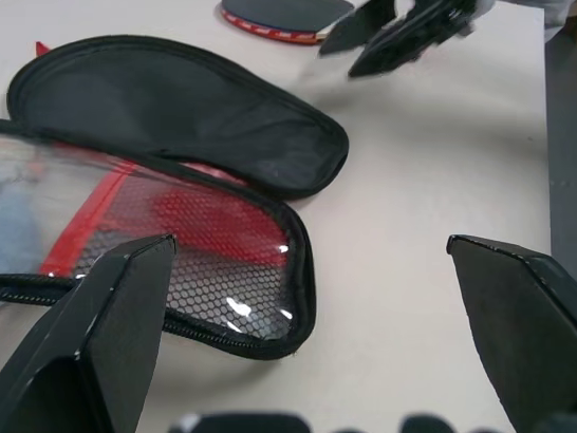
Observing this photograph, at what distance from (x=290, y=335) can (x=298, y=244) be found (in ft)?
0.175

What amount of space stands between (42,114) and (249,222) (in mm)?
180

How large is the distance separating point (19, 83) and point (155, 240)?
288 mm

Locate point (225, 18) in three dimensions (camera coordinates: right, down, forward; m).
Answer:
(-0.071, -0.226, 0.469)

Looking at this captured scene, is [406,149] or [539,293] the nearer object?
[539,293]

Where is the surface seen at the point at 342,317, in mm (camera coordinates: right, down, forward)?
(28, 52, 214)

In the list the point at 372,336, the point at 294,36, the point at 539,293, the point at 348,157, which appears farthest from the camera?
the point at 294,36

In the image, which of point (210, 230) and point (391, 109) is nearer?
point (210, 230)

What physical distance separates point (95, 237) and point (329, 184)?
15.2cm

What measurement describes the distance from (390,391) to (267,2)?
458mm

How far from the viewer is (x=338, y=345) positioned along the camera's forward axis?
20.2 centimetres

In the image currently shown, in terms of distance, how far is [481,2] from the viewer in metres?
0.271

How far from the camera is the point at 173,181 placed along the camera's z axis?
234 millimetres

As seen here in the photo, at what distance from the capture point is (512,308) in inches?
3.09

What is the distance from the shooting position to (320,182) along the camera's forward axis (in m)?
0.278

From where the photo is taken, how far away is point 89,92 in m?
0.314

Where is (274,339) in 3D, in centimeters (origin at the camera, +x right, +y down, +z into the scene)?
(-0.6, 5.4, 18.3)

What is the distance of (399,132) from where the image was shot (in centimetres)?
34.3

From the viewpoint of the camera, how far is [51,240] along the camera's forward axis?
19.2cm

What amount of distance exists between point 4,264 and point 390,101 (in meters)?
0.315

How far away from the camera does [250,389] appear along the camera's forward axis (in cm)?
18.2

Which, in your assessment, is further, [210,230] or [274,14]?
[274,14]

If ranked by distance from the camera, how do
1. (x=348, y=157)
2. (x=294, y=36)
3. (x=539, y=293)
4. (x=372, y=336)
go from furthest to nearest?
(x=294, y=36) → (x=348, y=157) → (x=372, y=336) → (x=539, y=293)
